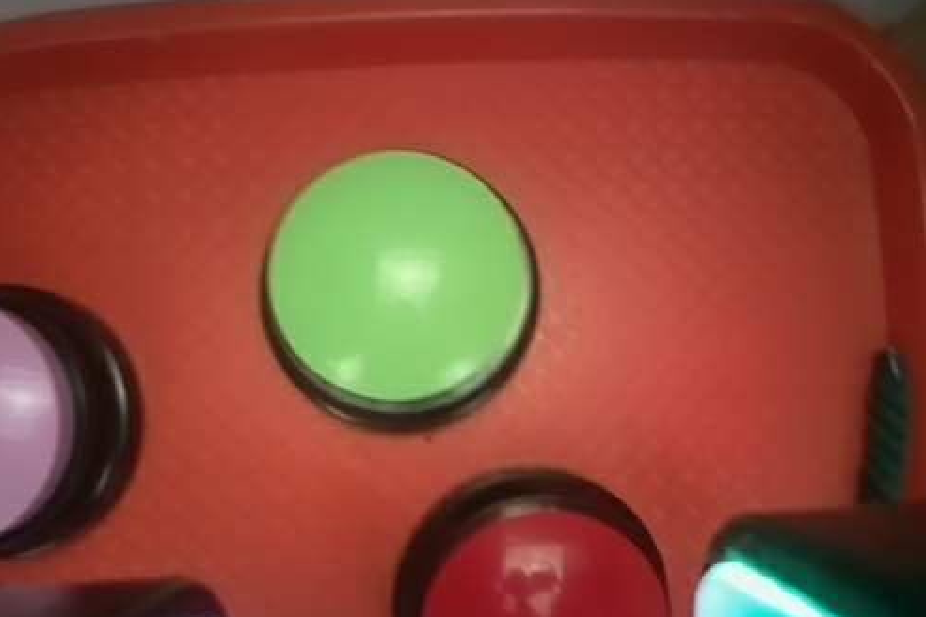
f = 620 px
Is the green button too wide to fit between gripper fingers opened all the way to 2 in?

Yes.

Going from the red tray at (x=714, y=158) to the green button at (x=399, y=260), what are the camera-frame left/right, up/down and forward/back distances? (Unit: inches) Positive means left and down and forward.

(4.1, 1.8, -1.7)

